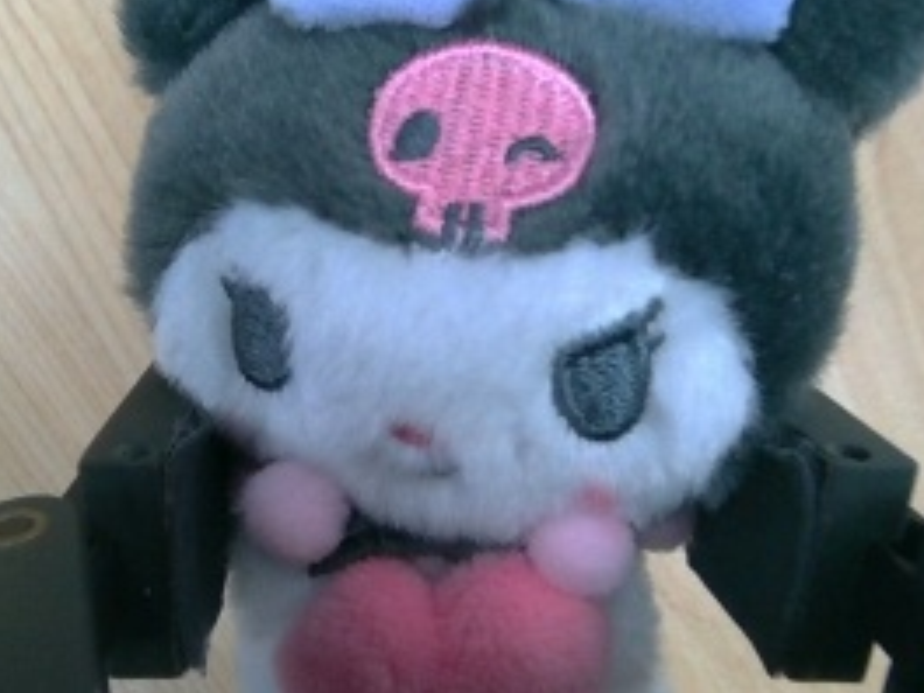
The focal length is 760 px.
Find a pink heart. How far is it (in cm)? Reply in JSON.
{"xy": [446, 666], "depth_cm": 7.0}
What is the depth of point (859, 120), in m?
0.066
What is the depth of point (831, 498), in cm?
7.1
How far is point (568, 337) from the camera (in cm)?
6.7
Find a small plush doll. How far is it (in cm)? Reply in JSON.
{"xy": [495, 218], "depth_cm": 6.4}
